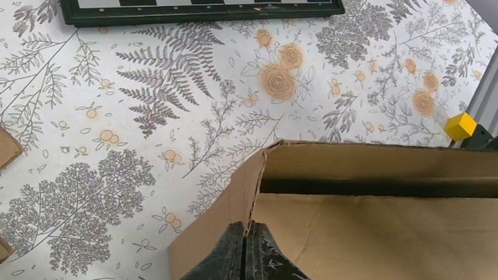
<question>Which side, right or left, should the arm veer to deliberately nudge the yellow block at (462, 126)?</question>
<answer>right</answer>
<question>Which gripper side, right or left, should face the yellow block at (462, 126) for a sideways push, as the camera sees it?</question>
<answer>right</answer>
